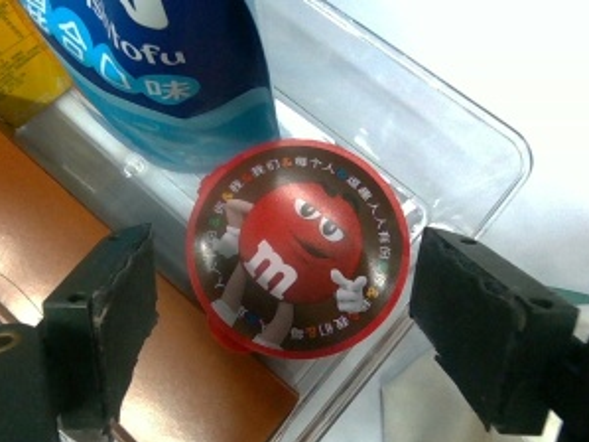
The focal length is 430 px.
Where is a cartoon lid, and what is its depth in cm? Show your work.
Location: (298, 239)
Opposite edges: (298, 141), (298, 358)
Size in pixels = 358 − 141 = 217 px
Real size ≈ 5.4 cm
Depth = focal length × real size / size in pixels = 430 × 5.4 / 217 = 10.7 cm
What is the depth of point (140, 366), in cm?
13.6
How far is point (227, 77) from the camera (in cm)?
10.5
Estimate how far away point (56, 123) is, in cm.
22.0
